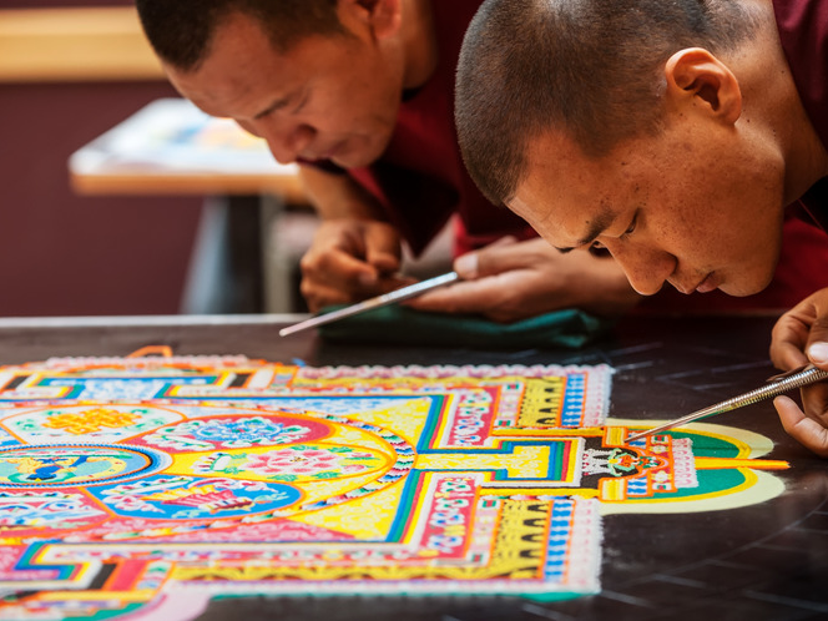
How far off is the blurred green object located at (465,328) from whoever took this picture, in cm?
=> roughly 159.1cm
